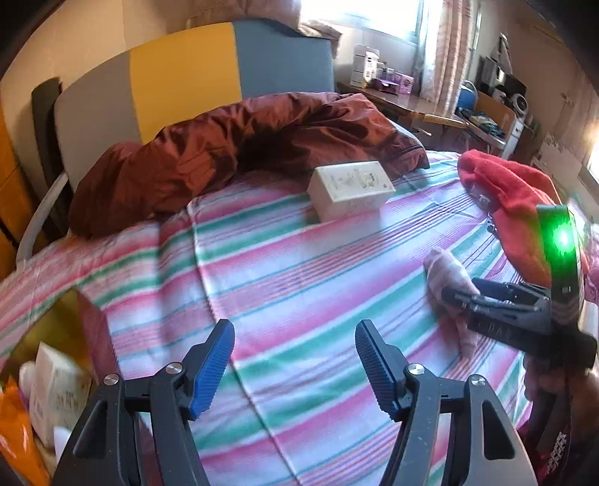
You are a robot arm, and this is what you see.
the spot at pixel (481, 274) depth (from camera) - 24.3 centimetres
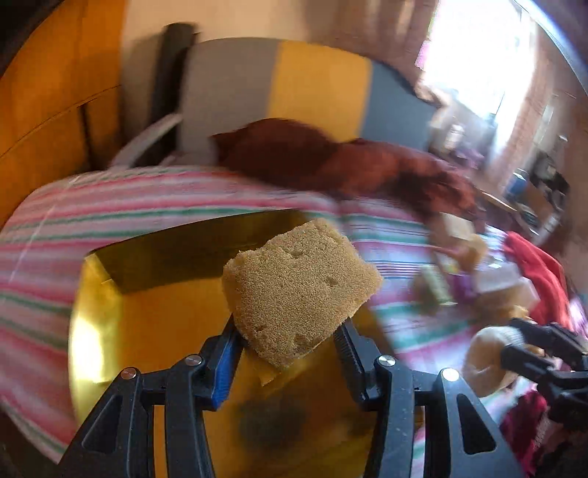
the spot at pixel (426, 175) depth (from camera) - 42.0 centimetres
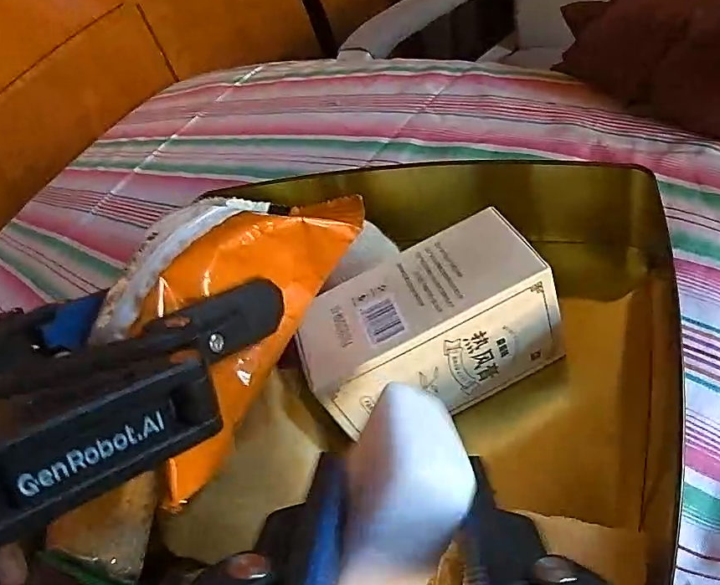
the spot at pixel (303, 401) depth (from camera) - 18.8 centimetres
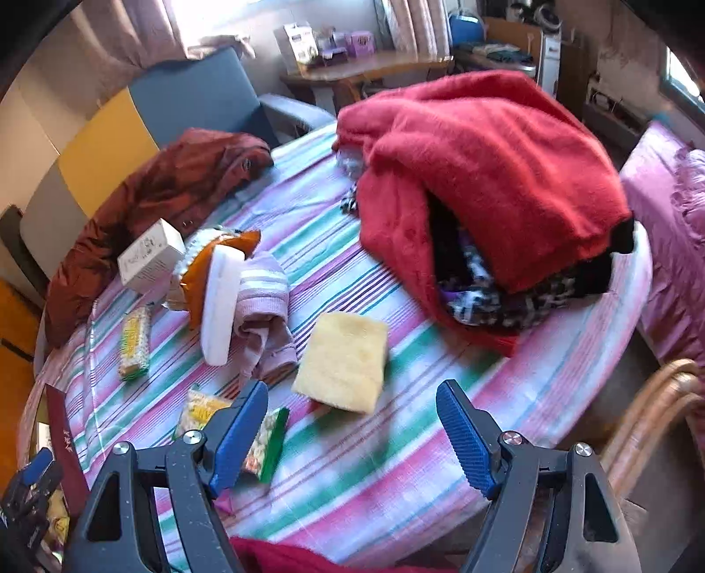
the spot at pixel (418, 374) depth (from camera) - 19.2 centimetres
